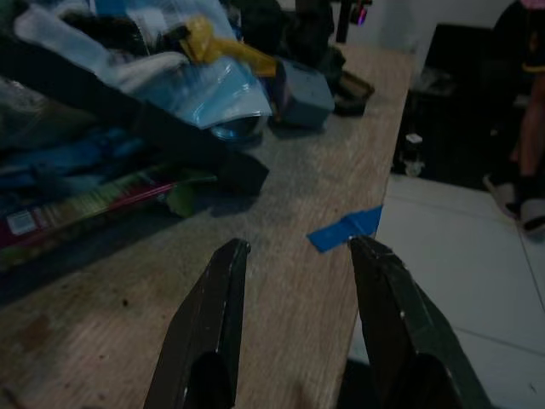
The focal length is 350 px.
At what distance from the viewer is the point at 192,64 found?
207mm

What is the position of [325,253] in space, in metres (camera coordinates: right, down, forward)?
(0.028, 0.028, 0.194)

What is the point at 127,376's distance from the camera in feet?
0.456

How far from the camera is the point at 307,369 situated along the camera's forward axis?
0.474 ft

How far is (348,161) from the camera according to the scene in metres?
0.269

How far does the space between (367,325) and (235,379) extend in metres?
0.036

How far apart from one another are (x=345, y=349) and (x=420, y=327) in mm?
91

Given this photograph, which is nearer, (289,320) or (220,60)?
(289,320)

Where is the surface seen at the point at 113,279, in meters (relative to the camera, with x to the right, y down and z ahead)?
(-0.080, 0.038, 0.172)

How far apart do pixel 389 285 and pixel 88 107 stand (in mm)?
141

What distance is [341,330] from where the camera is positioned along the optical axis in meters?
0.158

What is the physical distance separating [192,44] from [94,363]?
0.177 meters

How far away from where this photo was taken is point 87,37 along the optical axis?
188 mm

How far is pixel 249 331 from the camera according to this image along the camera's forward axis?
156 millimetres

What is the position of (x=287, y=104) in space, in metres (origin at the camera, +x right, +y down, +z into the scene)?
(0.009, -0.078, 0.276)

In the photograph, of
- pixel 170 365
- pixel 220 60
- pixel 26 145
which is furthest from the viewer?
pixel 220 60

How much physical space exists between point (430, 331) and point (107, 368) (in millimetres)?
129

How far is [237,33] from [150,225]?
0.178 metres

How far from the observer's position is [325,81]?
1.028 ft

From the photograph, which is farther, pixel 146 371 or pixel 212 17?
pixel 212 17

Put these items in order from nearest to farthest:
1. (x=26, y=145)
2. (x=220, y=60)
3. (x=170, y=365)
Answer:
(x=170, y=365) → (x=26, y=145) → (x=220, y=60)

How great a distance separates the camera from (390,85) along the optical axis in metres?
0.406

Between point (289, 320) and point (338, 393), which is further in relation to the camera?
point (289, 320)
